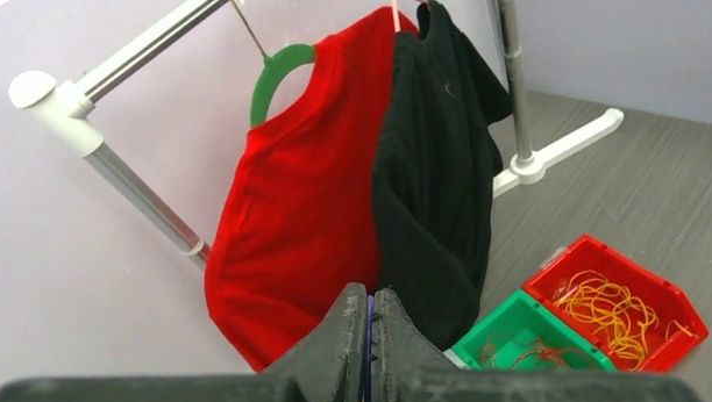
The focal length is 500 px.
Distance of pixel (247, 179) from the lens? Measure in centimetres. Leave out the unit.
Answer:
45.0
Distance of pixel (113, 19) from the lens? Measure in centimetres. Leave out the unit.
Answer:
55.3
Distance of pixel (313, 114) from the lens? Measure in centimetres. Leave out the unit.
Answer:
49.4
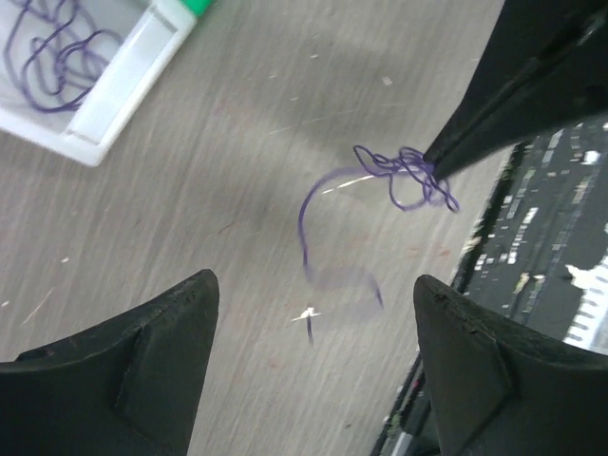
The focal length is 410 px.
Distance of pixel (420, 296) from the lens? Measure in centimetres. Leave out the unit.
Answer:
14.0
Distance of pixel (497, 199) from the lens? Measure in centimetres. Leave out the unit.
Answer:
32.8
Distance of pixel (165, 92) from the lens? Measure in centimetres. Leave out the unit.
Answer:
30.2
